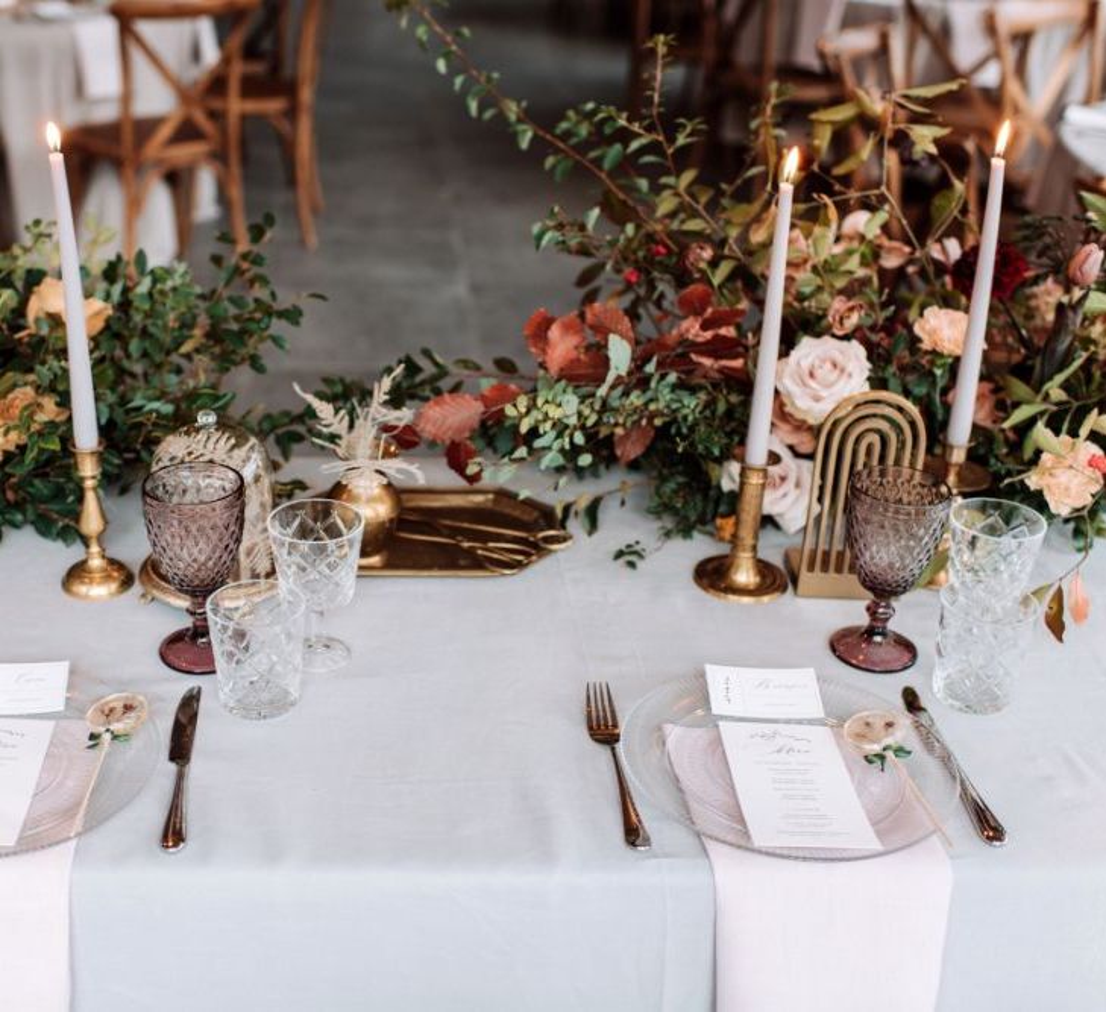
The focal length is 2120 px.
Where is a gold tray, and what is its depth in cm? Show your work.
Location: (468, 513)
Opposite edges: (360, 562), (556, 512)
Span in the image = √((556 - 360)² + (562 - 512)²) = 202 px
Actual span ≈ 20.6 cm
Distance = focal length · actual span / span in the image = 2120 · 20.6 / 202 = 216.2 cm
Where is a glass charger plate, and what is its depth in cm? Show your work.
Location: (721, 791)
Opposite edges: (621, 745), (955, 797)
Span in the image = √((955 - 621)² + (797 - 745)²) = 338 px
Actual span ≈ 27.8 cm
Distance = focal length · actual span / span in the image = 2120 · 27.8 / 338 = 174.4 cm
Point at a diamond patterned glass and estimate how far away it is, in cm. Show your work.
Location: (193, 546)
Opposite edges: (191, 674), (194, 463)
Span in the image = √((194 - 191)² + (674 - 463)²) = 211 px
Actual span ≈ 18.3 cm
Distance = focal length · actual span / span in the image = 2120 · 18.3 / 211 = 183.9 cm
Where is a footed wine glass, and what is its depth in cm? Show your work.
Location: (889, 557)
Opposite edges: (871, 671), (904, 468)
Span in the image = √((904 - 871)² + (671 - 468)²) = 206 px
Actual span ≈ 18.4 cm
Distance = focal length · actual span / span in the image = 2120 · 18.4 / 206 = 189.4 cm
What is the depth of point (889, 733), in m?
1.784
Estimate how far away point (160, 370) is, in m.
2.174
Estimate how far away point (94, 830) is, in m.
1.658
